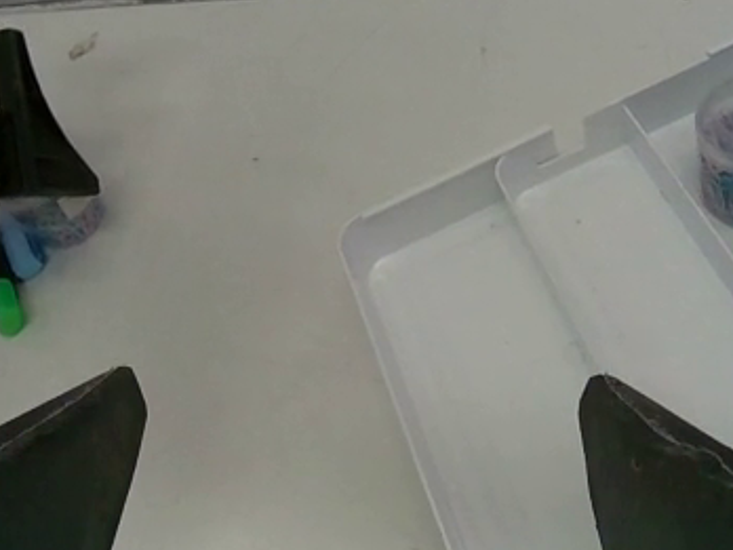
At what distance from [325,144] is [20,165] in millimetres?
194

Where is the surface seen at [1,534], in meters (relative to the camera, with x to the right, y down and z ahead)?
(-0.044, 0.031, 0.100)

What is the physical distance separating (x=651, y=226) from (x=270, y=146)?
27.3 cm

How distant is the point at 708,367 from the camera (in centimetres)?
38.8

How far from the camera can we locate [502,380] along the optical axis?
42.5cm

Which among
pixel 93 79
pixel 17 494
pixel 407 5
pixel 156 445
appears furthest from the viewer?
pixel 93 79

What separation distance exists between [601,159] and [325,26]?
0.875 feet

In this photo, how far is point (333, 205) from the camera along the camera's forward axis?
1.755ft

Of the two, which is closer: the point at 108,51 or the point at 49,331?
the point at 49,331

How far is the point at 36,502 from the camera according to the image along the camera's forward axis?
0.360 ft

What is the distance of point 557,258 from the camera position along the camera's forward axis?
452 mm

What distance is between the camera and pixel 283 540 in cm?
42.1

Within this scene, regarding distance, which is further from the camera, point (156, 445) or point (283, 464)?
point (156, 445)

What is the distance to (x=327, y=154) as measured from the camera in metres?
0.563

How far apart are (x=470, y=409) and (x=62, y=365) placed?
0.281 meters

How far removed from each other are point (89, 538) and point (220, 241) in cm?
43.4

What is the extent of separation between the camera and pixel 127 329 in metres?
0.541

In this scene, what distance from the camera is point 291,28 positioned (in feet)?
2.152

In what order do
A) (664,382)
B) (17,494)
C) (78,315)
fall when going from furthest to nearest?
1. (78,315)
2. (664,382)
3. (17,494)

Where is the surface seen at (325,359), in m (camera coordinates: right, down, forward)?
(-0.023, 0.048, 0.474)

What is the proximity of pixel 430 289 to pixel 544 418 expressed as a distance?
105 millimetres

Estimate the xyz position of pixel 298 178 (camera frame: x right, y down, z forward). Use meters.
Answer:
(-0.046, -0.065, 0.561)
